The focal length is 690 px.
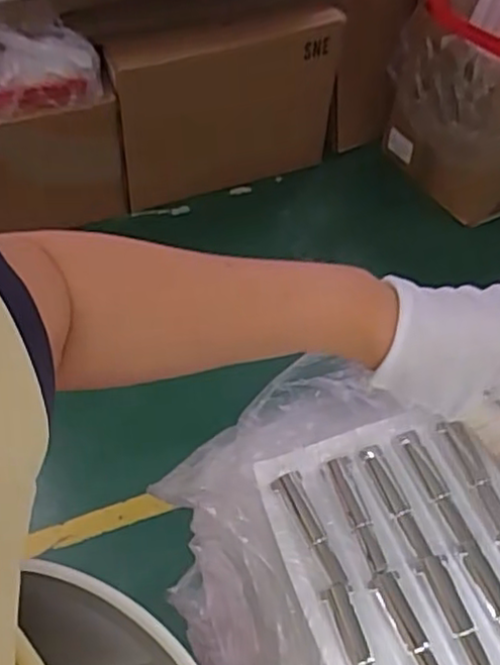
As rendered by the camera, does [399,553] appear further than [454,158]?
No

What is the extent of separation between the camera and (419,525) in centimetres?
43.0

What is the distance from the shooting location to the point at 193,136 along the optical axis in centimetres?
161.6

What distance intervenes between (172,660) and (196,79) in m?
1.349

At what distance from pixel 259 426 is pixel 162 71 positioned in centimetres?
115.1

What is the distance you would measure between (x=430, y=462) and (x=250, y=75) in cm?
123.6

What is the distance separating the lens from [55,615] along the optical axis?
0.311 m

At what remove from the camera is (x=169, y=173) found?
166.7cm

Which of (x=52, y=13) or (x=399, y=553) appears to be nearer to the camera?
(x=399, y=553)

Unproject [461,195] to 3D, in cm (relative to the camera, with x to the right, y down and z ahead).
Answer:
(45.1, -27.8, 162.7)

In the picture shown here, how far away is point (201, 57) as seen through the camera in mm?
1462

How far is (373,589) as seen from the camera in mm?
403

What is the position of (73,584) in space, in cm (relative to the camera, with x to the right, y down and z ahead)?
(-8.3, 11.8, 30.4)

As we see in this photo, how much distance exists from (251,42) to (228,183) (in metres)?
0.315

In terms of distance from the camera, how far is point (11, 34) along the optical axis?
137.0 cm

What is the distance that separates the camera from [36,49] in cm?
135.7

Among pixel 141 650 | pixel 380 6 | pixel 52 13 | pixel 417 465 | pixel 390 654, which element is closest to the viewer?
pixel 141 650

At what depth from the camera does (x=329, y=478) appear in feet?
1.476

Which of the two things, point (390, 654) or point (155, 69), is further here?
point (155, 69)

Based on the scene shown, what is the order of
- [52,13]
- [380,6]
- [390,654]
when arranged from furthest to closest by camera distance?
[380,6], [52,13], [390,654]

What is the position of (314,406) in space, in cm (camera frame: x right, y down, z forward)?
(4.4, 5.4, 48.3)

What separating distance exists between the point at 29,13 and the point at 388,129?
32.56 inches

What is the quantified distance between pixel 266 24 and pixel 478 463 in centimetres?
122.7
